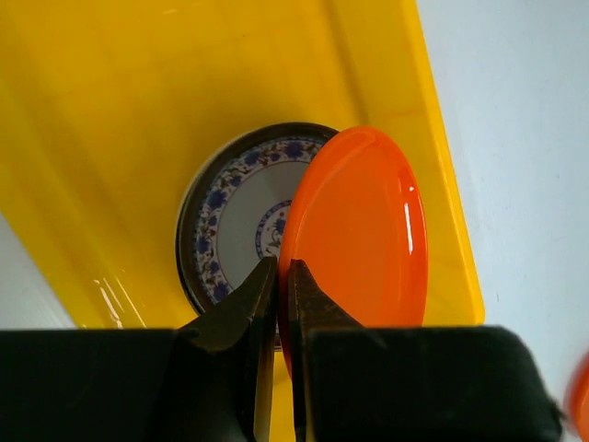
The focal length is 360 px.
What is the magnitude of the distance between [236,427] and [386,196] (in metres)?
0.17

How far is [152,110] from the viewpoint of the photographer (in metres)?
0.22

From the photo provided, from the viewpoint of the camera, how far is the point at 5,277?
0.21 m

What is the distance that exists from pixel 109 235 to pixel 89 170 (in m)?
0.04

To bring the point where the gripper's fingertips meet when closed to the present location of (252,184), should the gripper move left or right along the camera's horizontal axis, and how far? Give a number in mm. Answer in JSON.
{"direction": "left", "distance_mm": 22}

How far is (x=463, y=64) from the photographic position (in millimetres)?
312

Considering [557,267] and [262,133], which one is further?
[557,267]

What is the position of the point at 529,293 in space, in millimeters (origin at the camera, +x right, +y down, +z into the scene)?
(263, 76, 403)

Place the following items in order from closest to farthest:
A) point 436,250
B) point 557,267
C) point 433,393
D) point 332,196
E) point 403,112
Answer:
point 433,393 < point 332,196 < point 403,112 < point 436,250 < point 557,267

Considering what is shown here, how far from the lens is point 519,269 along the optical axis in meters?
0.39

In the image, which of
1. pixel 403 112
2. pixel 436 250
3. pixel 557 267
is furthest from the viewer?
pixel 557 267

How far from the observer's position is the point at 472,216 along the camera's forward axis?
34.7 centimetres

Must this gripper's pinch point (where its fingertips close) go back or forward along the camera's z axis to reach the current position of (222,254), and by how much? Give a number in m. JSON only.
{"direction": "forward", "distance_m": 0.078}

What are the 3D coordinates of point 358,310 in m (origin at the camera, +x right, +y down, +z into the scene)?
(0.033, 0.046, 0.196)

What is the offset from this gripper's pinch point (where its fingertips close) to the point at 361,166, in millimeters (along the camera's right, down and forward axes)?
(40, -48, 42)

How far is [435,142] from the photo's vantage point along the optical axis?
0.782 ft

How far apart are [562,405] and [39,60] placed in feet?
2.13

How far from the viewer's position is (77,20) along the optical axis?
0.20 metres

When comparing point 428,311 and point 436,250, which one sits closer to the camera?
point 436,250

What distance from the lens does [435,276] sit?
300 mm

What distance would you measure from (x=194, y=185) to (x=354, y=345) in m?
0.19

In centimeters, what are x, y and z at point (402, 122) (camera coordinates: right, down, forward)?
(7.4, -7.3, 25.2)

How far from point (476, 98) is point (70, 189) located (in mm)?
331

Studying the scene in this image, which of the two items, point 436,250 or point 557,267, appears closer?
point 436,250

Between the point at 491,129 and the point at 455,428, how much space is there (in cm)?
37.0

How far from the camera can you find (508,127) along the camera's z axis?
34.6 cm

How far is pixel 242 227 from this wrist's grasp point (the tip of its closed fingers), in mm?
89
